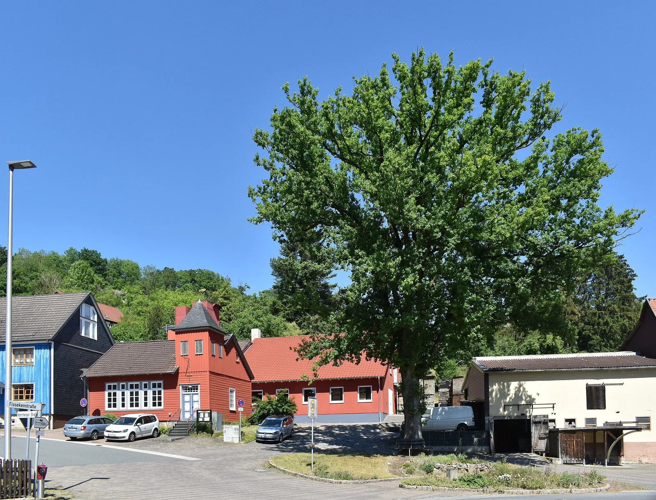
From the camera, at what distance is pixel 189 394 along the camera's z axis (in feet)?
130

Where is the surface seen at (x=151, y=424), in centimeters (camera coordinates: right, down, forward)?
(-1042, 1031, 3578)

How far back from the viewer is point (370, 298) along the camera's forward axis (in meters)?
28.8

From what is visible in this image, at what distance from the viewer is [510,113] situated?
91.0ft

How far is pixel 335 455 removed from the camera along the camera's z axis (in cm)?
2859

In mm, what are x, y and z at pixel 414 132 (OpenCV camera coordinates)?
(3969, -5373, 27641)

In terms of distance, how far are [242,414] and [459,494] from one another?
26.3 meters

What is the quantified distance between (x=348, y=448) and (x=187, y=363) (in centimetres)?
1337

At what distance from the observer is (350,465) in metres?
25.8

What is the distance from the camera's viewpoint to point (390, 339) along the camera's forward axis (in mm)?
28922

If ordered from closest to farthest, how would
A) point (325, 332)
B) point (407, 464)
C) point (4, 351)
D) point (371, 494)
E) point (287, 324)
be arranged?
point (371, 494)
point (407, 464)
point (325, 332)
point (4, 351)
point (287, 324)

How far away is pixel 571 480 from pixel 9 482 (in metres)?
18.2

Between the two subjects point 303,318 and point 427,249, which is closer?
point 427,249

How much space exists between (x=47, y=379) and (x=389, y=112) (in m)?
28.2

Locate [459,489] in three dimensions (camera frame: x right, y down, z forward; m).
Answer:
(4.56, 8.27, 20.95)

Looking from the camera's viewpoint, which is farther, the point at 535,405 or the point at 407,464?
the point at 535,405

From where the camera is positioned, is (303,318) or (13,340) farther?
(303,318)

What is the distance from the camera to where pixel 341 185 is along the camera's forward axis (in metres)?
27.4

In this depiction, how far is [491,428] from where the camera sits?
3331 centimetres

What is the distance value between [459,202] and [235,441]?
18752mm

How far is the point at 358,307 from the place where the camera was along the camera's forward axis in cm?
2833

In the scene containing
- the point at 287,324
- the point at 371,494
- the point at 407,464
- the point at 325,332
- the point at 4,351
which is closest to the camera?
the point at 371,494

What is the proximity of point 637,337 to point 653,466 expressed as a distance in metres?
9.83
